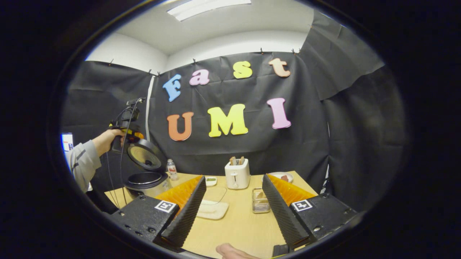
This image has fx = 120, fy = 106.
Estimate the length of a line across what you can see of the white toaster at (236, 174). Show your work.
Actual size ≈ 13.3 cm
Opposite edges: (225, 176), (249, 173)
Size in pixels = sqrt((249 - 225)^2 + (176 - 173)^2) = 24 px
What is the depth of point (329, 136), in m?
0.744
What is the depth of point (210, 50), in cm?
151.4
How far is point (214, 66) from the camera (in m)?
1.059
